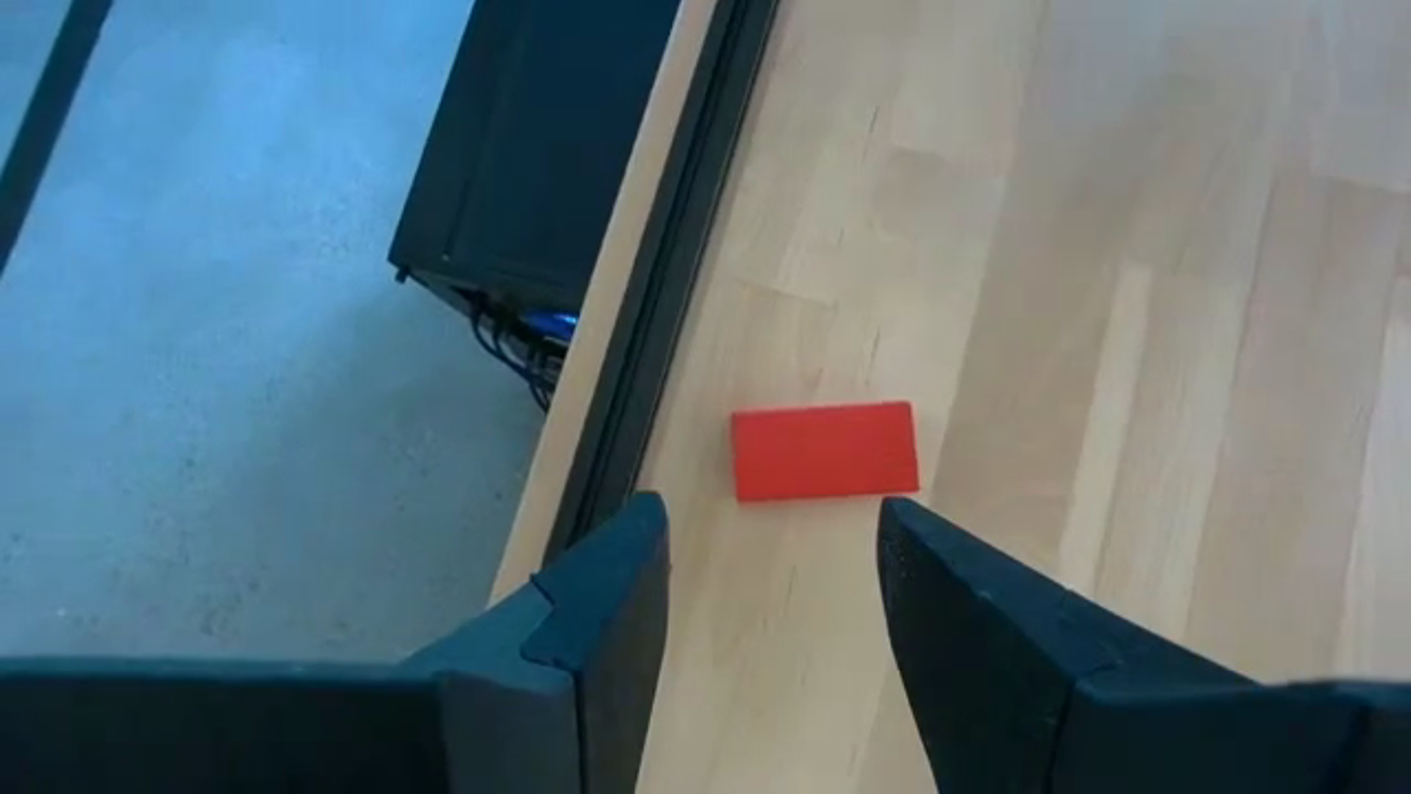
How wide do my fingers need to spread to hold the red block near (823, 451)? My estimate is 0.030 m.
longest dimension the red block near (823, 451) About 0.061 m, I think.
